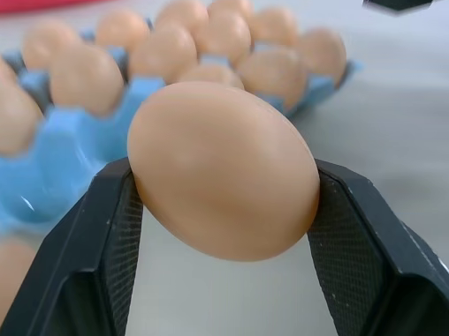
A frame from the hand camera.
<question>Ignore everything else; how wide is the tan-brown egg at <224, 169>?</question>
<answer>4.9 cm</answer>
